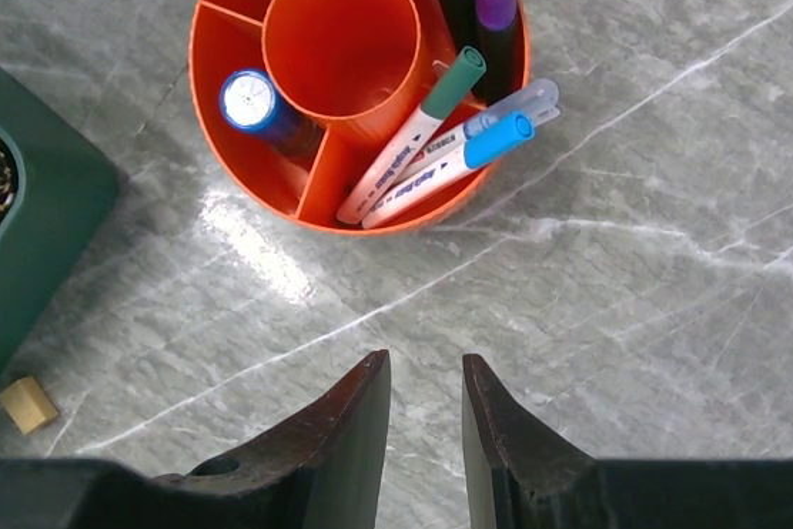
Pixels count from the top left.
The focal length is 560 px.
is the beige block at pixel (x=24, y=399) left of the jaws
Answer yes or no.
Yes.

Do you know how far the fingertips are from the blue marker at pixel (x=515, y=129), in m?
0.11 meters.

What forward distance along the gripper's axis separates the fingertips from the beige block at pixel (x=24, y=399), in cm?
10 centimeters.

